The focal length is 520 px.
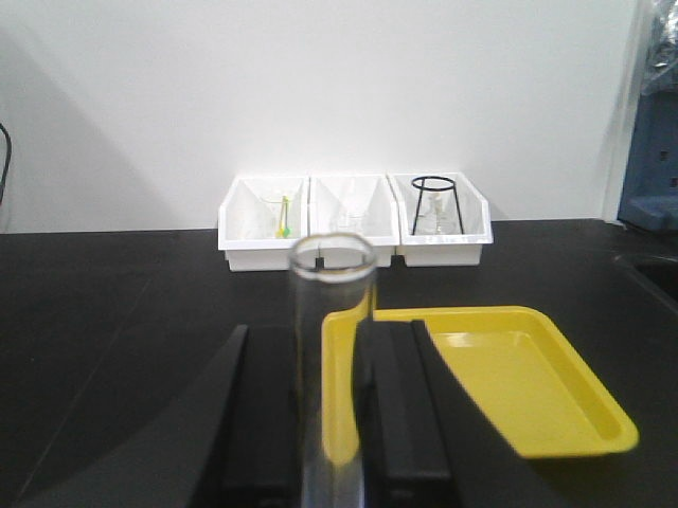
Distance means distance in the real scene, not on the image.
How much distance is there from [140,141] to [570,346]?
836 millimetres

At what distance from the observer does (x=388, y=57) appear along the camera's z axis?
3.227 feet

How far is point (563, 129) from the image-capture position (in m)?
1.042

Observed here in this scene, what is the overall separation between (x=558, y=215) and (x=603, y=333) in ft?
1.459

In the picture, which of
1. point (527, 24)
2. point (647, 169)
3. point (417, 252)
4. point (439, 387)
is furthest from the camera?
point (647, 169)

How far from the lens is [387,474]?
75mm

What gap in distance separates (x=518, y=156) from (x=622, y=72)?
240 mm

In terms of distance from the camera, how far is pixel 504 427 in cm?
55.8

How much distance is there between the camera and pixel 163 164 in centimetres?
104.8

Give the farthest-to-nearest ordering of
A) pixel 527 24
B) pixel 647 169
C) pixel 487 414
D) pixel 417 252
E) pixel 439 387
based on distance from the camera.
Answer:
1. pixel 647 169
2. pixel 527 24
3. pixel 417 252
4. pixel 487 414
5. pixel 439 387

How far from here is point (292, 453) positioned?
8.2 cm

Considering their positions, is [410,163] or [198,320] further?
[410,163]

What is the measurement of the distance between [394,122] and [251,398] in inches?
38.55

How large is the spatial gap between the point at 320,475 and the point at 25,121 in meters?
1.104

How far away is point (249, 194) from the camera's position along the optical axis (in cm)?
105.4

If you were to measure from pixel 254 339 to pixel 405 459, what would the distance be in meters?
0.044

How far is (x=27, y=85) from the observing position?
3.222 feet

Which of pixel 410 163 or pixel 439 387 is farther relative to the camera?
pixel 410 163

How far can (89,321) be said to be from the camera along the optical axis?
77.9cm

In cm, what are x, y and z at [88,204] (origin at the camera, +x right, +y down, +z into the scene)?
(-49.0, -5.7, 107.6)

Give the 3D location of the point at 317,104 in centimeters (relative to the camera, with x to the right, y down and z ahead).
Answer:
(-1.7, -25.1, 101.2)

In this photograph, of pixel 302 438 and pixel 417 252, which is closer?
pixel 302 438

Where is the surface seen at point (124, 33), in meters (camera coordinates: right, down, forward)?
(-0.368, -0.365, 0.954)
